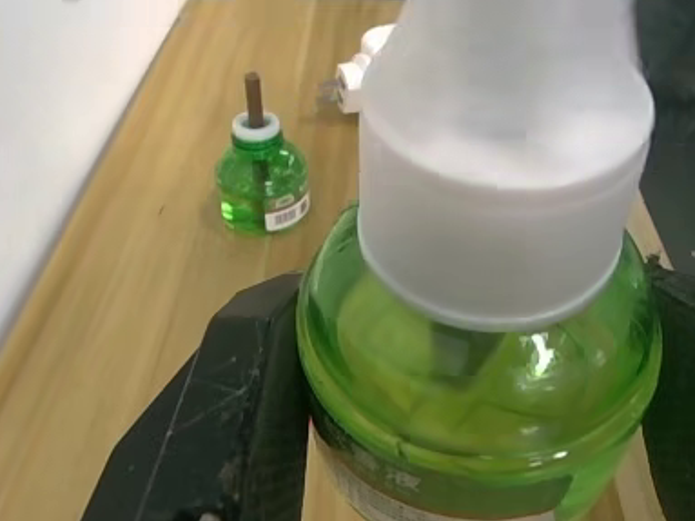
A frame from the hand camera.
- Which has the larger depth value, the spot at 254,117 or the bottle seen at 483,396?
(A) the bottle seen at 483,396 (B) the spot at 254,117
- B
